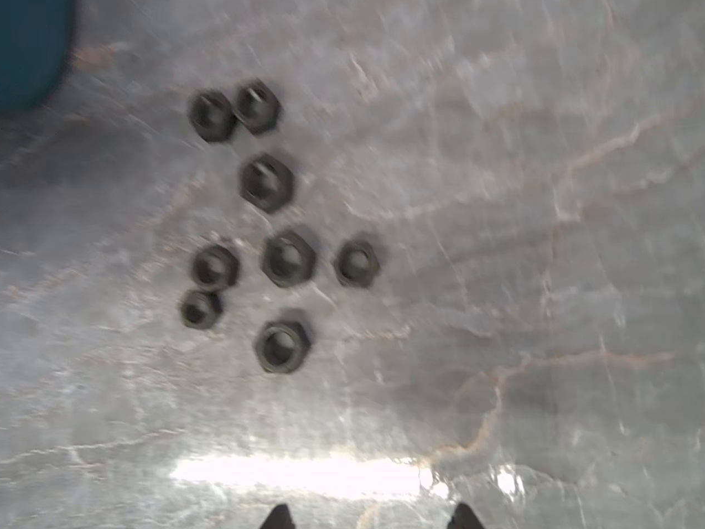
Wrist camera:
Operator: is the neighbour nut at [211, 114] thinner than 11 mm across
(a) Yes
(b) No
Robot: b
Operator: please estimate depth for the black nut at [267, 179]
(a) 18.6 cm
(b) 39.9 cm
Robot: a
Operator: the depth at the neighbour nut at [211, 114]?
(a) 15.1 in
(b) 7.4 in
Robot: b
